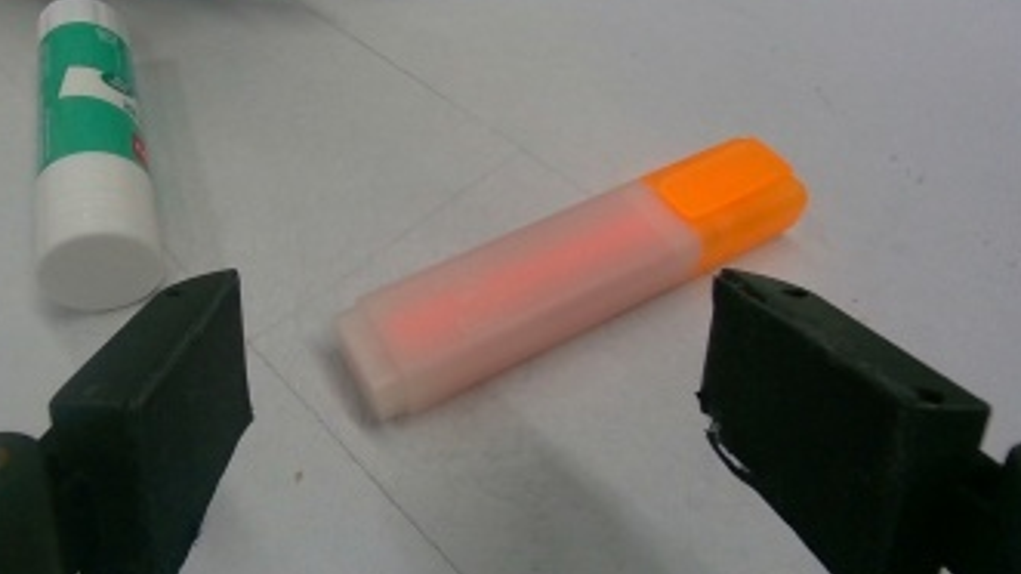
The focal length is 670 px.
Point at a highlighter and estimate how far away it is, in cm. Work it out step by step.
Pixel: (473, 313)
Edge pixels: (547, 218), (598, 323)
Apparent size = sqrt((598 - 547)^2 + (323 - 218)^2) = 117 px
True size ≈ 2.6 cm
Depth = focal length * true size / apparent size = 670 * 2.6 / 117 = 14.9 cm
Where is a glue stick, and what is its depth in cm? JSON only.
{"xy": [97, 214], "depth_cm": 13.9}
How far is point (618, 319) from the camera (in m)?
0.155
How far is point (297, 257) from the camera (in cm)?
16.5
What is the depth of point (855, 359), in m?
0.071
